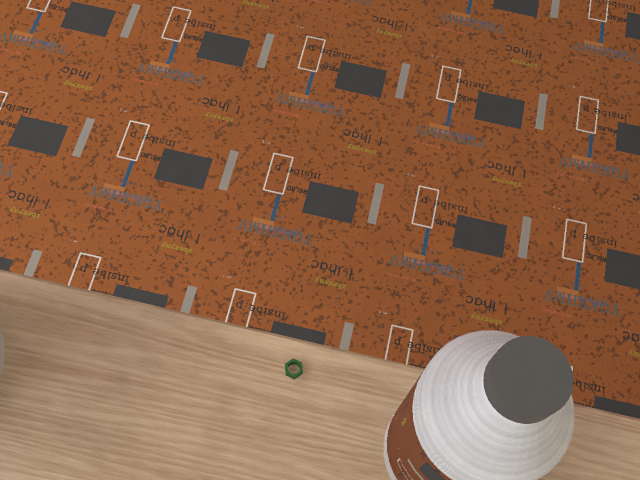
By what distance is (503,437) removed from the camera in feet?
1.03

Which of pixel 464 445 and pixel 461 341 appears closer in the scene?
pixel 464 445

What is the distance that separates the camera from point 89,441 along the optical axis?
1.444ft

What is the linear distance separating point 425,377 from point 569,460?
0.15m

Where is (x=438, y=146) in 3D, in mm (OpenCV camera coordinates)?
(200, -158, 1377)

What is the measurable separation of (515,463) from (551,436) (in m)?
0.02

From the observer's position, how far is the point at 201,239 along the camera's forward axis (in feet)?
4.21

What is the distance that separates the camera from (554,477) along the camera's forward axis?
0.45 meters

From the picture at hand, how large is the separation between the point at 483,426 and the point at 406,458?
0.08 metres

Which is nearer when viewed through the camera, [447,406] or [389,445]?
[447,406]

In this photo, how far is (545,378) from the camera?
29.6 centimetres

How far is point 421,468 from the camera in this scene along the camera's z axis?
37.0 centimetres

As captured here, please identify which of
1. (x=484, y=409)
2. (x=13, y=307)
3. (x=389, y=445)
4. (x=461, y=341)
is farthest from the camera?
(x=13, y=307)

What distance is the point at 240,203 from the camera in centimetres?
131.3

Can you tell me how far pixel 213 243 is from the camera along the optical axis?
1282 mm

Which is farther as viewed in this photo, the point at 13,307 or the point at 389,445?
the point at 13,307

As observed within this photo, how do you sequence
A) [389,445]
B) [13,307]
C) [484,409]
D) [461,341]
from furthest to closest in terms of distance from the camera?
[13,307] > [389,445] > [461,341] > [484,409]

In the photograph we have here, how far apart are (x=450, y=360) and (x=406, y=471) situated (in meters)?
0.09

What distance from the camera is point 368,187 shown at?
52.68 inches

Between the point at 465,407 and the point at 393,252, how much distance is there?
3.206 feet

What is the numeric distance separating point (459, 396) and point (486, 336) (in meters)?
0.04

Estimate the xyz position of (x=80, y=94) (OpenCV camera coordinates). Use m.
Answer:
(-0.405, -0.246, 1.378)

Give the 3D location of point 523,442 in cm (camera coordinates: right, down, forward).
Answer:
(7.9, 7.8, 31.5)
